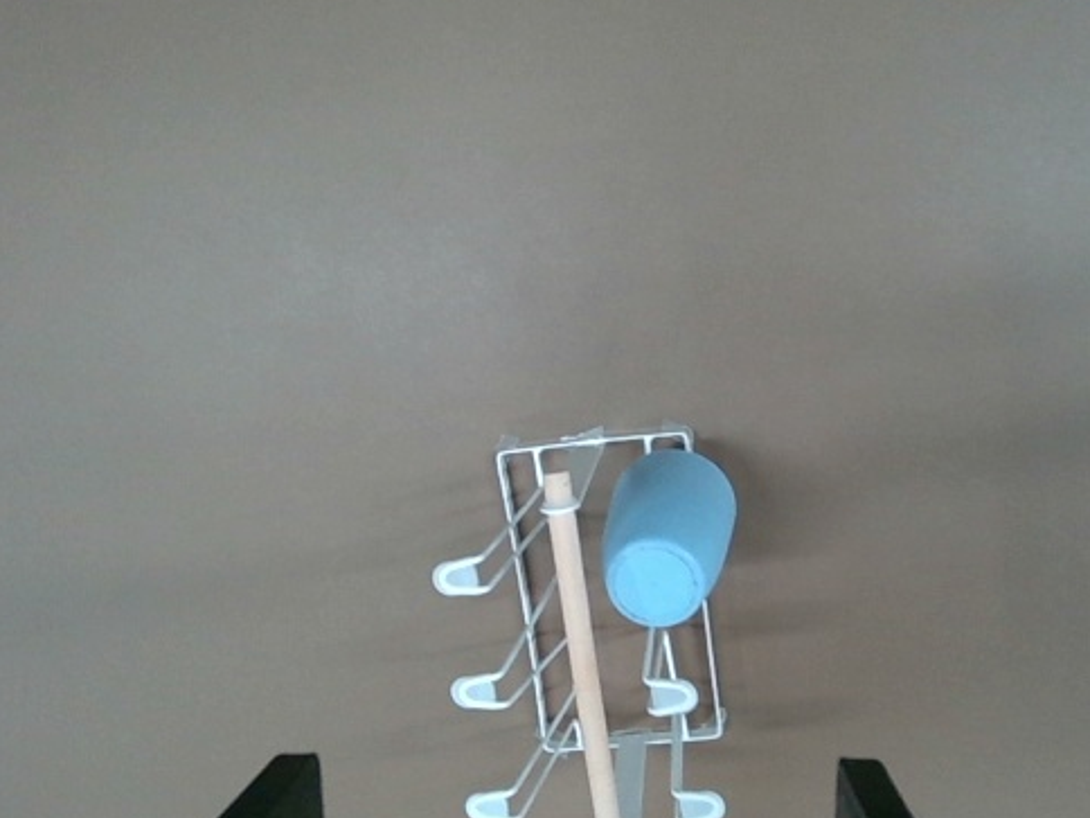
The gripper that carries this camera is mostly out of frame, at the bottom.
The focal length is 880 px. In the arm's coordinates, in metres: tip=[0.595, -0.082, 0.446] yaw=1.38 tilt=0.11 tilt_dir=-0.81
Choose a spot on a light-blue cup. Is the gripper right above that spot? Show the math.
Light-blue cup: pixel (674, 503)
Going straight down, the gripper lands at: (654, 482)
Gap right in the image ≈ 0.012 m
Gap up in the image ≈ -0.008 m
Image right, in the arm's axes = (cos(yaw), sin(yaw)) = (cos(1.38), sin(1.38)) = (0.190, 0.982)
Image up, in the arm's axes = (-sin(yaw), cos(yaw)) = (-0.982, 0.190)
Move = gap right × image right + gap up × image up = 0.012 × (0.190, 0.982) + (-0.008) × (-0.982, 0.190) = (0.010, 0.010) m
Goal = tip + move = (0.595, -0.082) + (0.010, 0.010) = (0.605, -0.072) m
Distance to move = √(0.010² + 0.010²) = 0.014 m
Lined up (within 0.02 m)? 0.014 < 0.02, so yes
